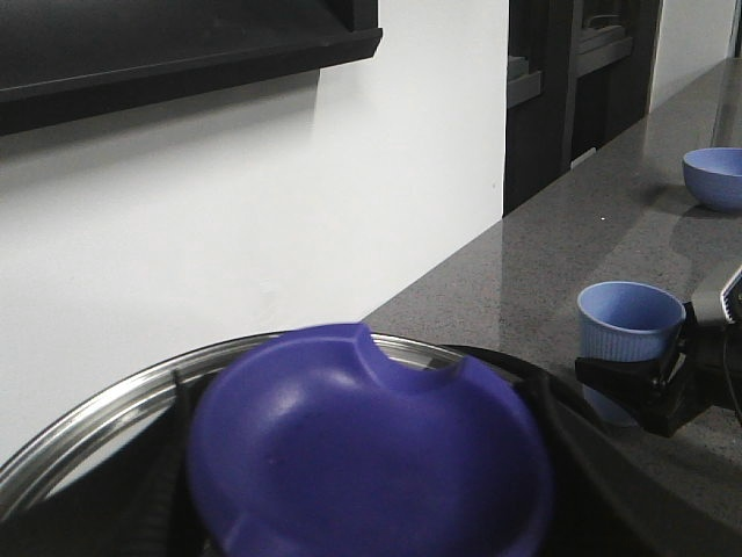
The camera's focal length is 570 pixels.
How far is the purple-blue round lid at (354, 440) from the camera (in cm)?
8.4
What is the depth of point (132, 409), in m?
0.263
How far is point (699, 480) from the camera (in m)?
0.443
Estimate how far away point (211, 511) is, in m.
0.076
